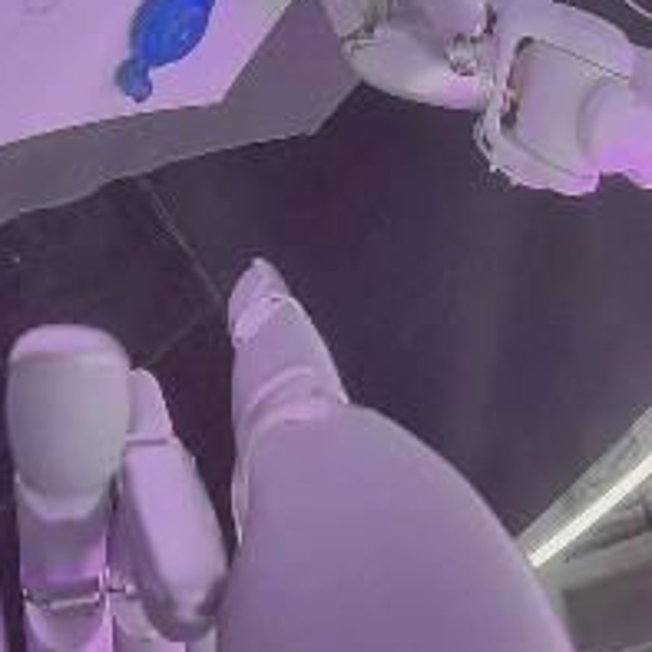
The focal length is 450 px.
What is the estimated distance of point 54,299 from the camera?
2.458 ft

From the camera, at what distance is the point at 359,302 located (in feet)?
3.300

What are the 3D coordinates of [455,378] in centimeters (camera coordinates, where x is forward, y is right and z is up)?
(103.8, 30.4, -9.2)

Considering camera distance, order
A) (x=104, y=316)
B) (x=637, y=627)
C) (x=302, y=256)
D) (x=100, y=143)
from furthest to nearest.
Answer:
(x=637, y=627) > (x=302, y=256) > (x=104, y=316) > (x=100, y=143)

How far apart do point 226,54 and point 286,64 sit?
0.138 metres

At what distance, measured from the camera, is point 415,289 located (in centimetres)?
98.0

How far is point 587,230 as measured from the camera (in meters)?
0.875

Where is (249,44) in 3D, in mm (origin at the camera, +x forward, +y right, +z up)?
(399, -65, 214)

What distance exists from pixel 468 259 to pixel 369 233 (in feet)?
0.701

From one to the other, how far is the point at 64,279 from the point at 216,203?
348 millimetres

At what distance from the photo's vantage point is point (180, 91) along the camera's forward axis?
369 millimetres

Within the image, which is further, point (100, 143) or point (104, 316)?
point (104, 316)

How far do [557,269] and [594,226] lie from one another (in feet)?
0.358

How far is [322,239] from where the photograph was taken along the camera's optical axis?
3.169 feet

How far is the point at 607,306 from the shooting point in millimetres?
934

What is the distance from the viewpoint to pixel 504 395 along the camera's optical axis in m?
1.043

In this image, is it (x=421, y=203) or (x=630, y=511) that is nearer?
(x=421, y=203)

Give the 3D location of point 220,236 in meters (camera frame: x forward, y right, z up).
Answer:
(0.988, -0.232, 0.164)

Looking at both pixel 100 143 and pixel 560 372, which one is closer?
pixel 100 143

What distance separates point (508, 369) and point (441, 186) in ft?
1.230

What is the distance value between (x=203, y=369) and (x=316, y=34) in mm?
650

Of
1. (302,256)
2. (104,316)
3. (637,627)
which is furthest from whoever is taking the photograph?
(637,627)

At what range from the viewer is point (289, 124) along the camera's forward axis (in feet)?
2.279
